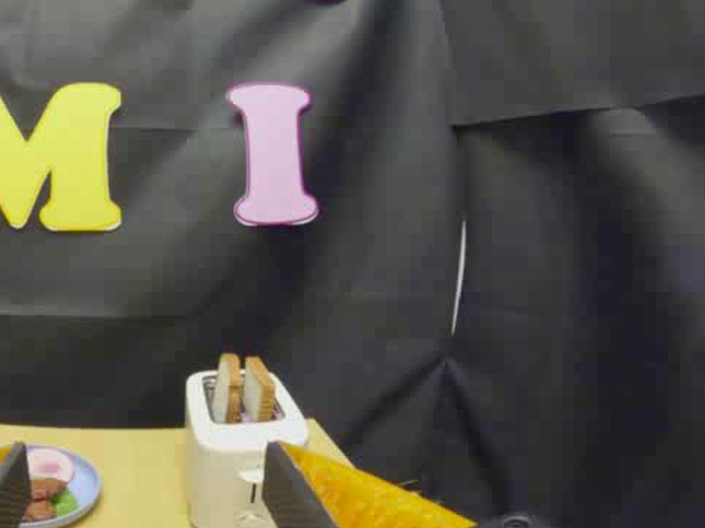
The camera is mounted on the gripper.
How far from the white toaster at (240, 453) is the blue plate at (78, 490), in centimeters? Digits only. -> 25.8
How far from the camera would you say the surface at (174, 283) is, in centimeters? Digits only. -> 79.3
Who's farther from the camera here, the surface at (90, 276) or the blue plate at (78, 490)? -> surface at (90, 276)
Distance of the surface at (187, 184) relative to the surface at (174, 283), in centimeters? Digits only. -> 20.8
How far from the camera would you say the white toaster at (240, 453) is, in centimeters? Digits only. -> 42.1
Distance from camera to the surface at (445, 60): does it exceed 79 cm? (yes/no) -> yes
